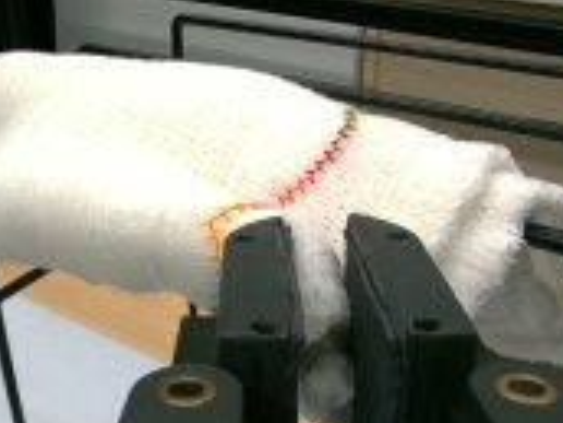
Operator: Which one's further back, the spot at pixel (522, 263) or the spot at pixel (250, 86)?
Robot: the spot at pixel (250, 86)
Operator: Which one's further back, the spot at pixel (253, 241) or the cloth at (217, 188)?
Robot: the cloth at (217, 188)
Operator: Which one's further back, the spot at pixel (404, 398) or the spot at pixel (112, 168)?
Robot: the spot at pixel (112, 168)
Operator: Which one's further back, the spot at pixel (433, 336) or the spot at pixel (8, 362)?
Robot: the spot at pixel (8, 362)
